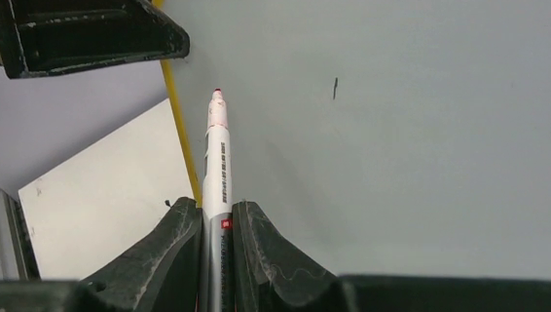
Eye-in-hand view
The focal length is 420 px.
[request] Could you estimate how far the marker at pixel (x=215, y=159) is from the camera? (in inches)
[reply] 6.1 in
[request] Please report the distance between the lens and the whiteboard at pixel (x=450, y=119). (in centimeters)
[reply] 19.1 cm
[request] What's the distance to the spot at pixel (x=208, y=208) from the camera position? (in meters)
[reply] 0.137 m
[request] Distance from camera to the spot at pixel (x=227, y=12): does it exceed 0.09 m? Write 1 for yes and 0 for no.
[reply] 1
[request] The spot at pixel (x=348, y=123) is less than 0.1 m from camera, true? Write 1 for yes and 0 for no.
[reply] 0
